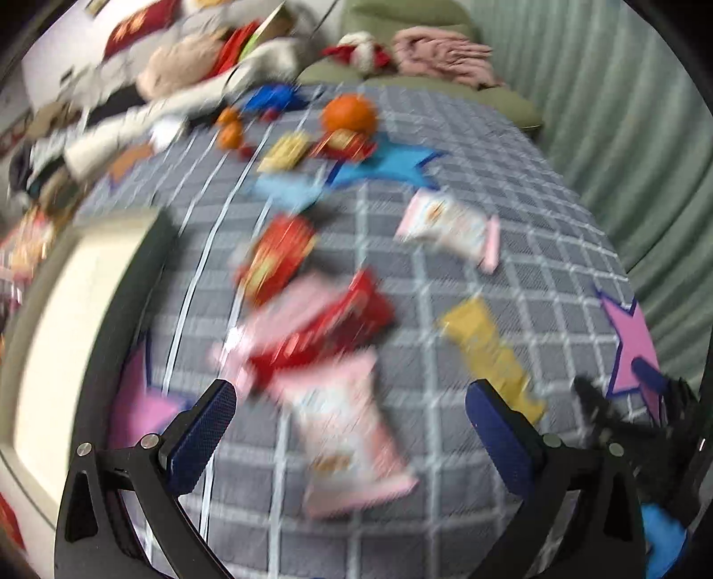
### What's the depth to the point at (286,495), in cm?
Around 12.0 cm.

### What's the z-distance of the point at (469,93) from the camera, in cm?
The camera is 77.1 cm from the point at (469,93).

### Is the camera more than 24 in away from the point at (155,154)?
no

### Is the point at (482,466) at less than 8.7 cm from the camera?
no

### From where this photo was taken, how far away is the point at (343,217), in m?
0.222 m, roughly.

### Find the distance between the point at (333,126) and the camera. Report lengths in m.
The point at (333,126) sits about 0.254 m away.

